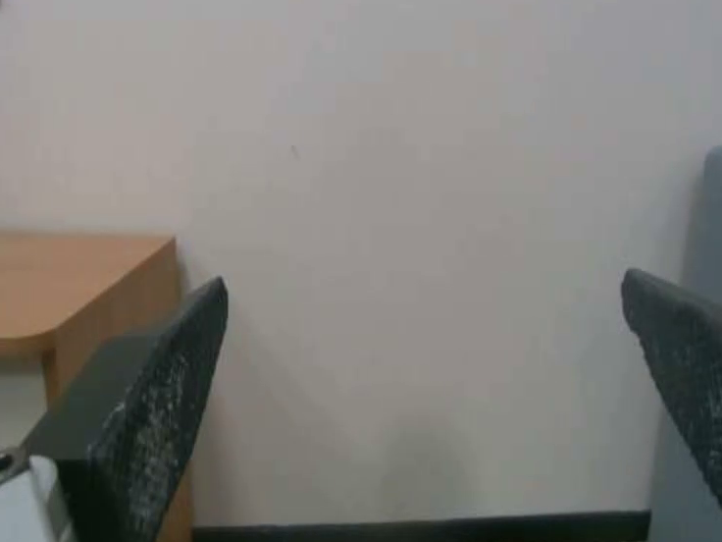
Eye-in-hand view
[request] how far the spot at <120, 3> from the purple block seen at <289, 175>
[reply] I can't answer that: there isn't a purple block in the photo.
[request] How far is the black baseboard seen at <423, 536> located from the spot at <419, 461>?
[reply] 11.4 cm.
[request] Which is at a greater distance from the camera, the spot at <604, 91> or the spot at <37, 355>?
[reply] The spot at <604, 91>.
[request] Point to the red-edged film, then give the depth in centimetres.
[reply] I'd need a view that shows the red-edged film, and this one doesn't.
